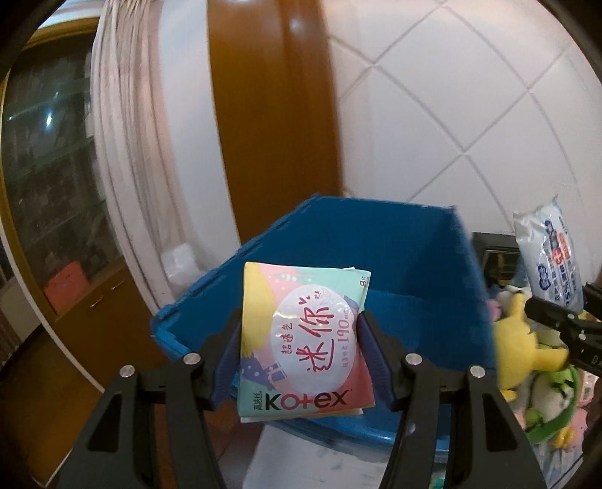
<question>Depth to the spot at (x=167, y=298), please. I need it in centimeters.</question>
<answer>Maybe 111.7 centimeters.</answer>
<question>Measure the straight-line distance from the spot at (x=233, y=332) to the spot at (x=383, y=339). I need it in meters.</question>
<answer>0.063 meters</answer>
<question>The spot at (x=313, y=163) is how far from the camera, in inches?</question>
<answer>27.2 inches or so.</answer>
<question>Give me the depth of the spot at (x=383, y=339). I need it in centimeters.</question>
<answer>Roughly 8.7 centimeters from the viewpoint.</answer>
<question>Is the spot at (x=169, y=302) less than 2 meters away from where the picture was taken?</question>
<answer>yes</answer>
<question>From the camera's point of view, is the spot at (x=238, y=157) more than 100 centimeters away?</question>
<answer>no</answer>
